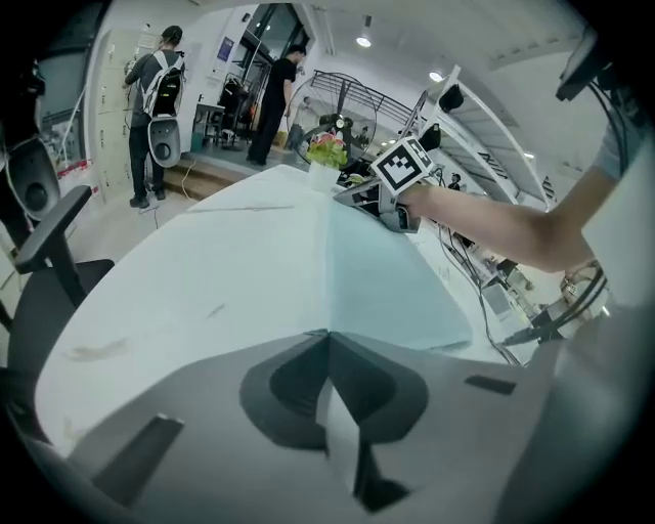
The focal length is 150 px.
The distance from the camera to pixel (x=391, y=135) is 459.4 centimeters.
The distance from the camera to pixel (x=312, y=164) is 35.1 centimeters.
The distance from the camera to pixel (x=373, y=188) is 25.5 centimeters.
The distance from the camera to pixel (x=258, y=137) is 169.4 centimeters.
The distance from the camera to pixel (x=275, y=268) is 14.9 centimeters.
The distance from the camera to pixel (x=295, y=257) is 17.2 centimeters.
